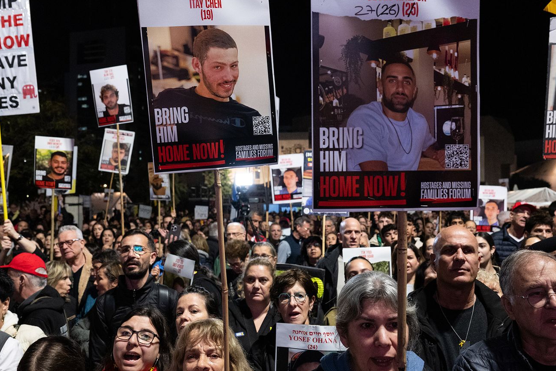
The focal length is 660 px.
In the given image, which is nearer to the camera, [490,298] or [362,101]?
[362,101]

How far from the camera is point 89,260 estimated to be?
8.45 meters

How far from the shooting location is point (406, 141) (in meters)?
2.72

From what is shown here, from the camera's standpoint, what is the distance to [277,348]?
423cm

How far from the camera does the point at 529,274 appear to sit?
2.92 m

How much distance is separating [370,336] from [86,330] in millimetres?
3990

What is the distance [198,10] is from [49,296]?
330 cm

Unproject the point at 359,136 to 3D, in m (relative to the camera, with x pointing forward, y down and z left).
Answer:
(2.70, -0.20, -0.33)

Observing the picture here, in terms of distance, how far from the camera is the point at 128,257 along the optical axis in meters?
5.74

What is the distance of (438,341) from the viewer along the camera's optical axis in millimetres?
3962

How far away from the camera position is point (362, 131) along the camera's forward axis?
2.70 metres

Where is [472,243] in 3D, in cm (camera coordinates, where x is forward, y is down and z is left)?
(427, 37, -126)

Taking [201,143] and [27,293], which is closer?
[201,143]

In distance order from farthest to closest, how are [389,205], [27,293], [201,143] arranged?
1. [27,293]
2. [201,143]
3. [389,205]

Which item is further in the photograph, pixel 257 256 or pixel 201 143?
pixel 257 256

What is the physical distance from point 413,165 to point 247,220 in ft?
42.6

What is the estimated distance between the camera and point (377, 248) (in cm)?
698

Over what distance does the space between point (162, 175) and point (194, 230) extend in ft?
6.29

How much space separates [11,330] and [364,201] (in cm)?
345

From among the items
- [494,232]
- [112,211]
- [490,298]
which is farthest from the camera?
[112,211]

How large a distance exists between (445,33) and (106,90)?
11241 millimetres

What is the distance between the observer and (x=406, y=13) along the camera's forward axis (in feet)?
9.02

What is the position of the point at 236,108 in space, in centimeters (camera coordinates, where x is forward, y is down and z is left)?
(337, -39, 21)
